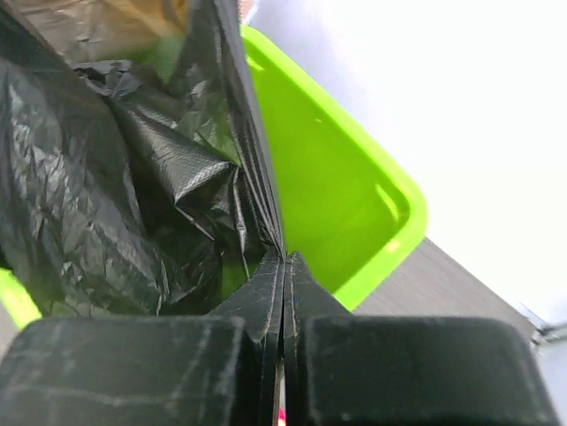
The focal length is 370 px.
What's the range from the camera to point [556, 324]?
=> 73.1 cm
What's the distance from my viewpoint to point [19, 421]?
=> 3.0 cm
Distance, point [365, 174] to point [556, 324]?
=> 67.0 cm
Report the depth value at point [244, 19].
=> 59.7 cm
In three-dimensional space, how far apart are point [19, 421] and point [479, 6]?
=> 63.4 cm
